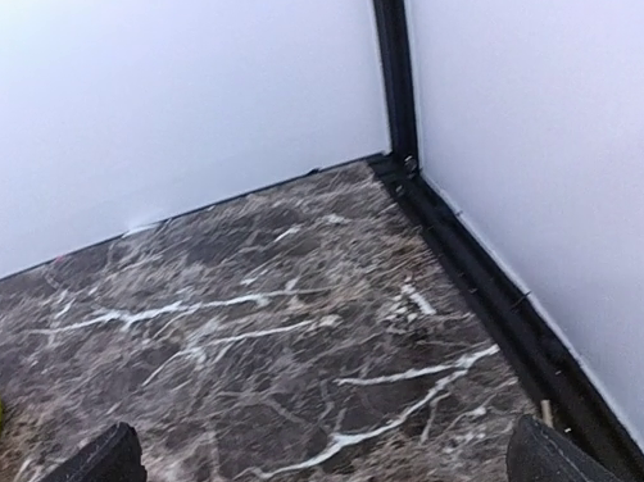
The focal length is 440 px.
> Quick one: depth of the spot at (330, 57)? (in inches)
Somewhere near 18.5 inches.
> Quick one: depth of the spot at (359, 1)? (in inches)
Somewhere near 17.3 inches.
> Quick one: depth of the spot at (241, 349)? (in inches)
Somewhere near 13.2 inches.
> Quick one: depth of the spot at (420, 48)? (in inches)
Somewhere near 17.1 inches.
> Quick one: depth of the spot at (485, 119)? (in inches)
Somewhere near 14.1 inches.
> Quick one: depth of the spot at (349, 171)? (in inches)
Somewhere near 19.8 inches.
> Looking at this photo, what's the depth of the spot at (413, 168)? (in inches)
It's about 21.2 inches away.
